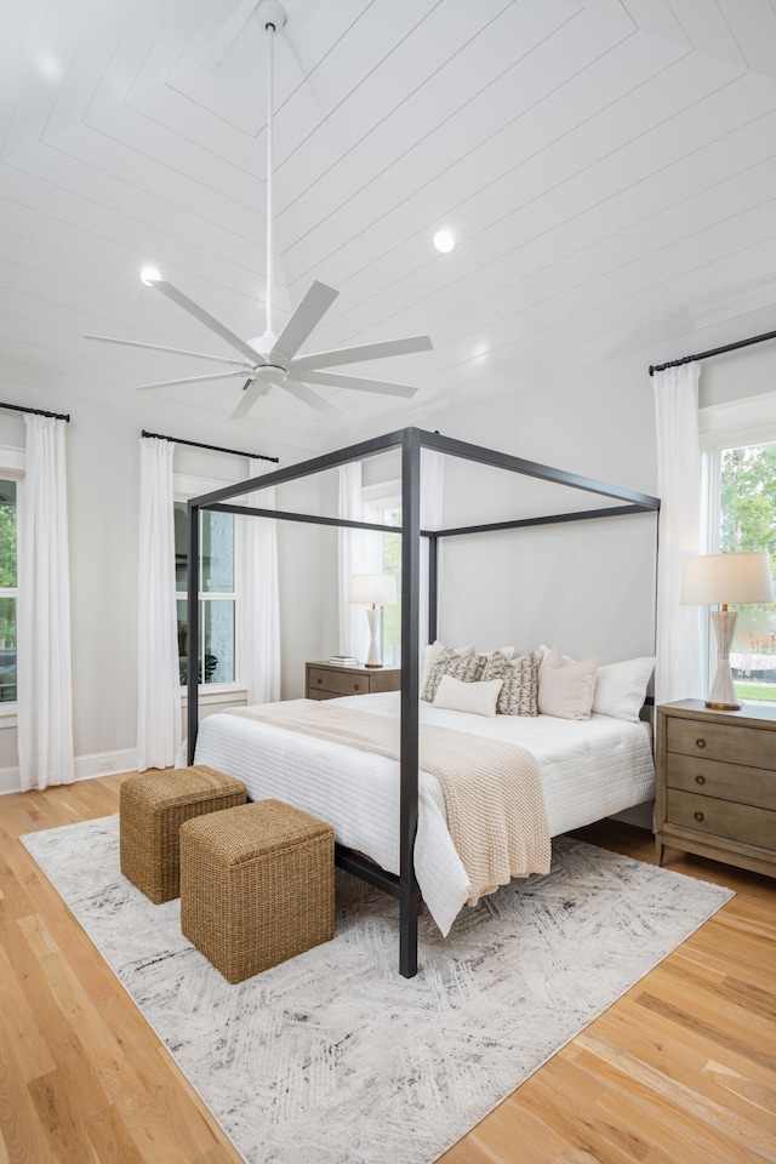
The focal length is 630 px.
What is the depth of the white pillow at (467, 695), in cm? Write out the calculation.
Opposite edges: (436, 688), (497, 699)
Real span ≈ 33.2 cm
Apparent span = sqrt((497 - 436)^2 + (699 - 688)^2) = 62 px
Depth = focal length * real span / apparent span = 630 * 33.2 / 62 = 337.4 cm
